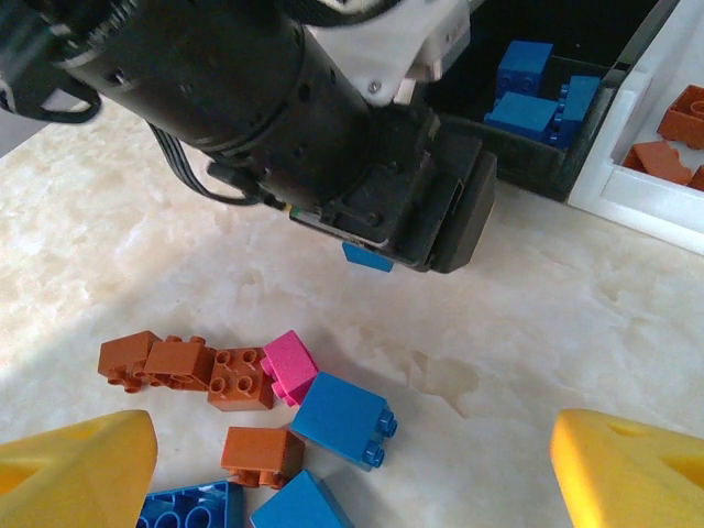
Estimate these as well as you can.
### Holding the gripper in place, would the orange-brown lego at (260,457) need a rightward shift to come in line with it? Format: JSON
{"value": true}

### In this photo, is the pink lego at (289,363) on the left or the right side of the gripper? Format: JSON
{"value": "left"}

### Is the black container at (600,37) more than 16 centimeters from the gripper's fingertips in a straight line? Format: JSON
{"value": true}

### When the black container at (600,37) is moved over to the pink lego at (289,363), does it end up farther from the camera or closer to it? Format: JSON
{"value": "closer"}

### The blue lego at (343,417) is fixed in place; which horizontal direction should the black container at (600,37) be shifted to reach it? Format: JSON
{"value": "left"}

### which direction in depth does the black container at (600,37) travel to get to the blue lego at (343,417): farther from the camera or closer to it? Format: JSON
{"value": "closer"}

